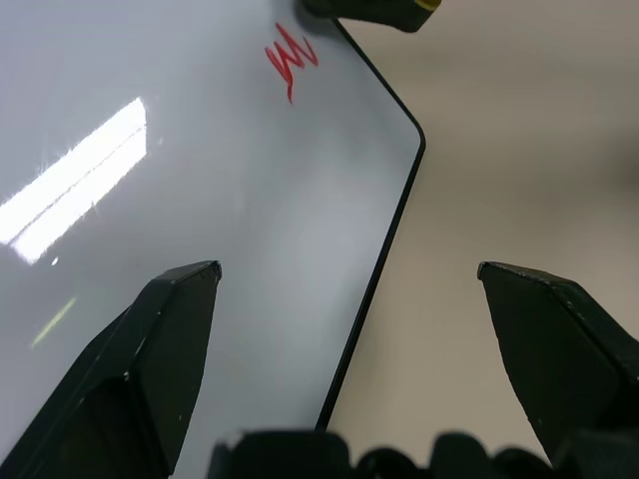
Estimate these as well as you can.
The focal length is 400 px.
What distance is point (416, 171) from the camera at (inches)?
around 9.5 in
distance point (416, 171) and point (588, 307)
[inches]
around 7.1 in
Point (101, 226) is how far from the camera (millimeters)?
around 114 mm
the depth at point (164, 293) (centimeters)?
around 7.3 cm
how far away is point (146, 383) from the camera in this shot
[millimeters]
around 62 mm
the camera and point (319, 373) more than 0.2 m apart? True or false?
false
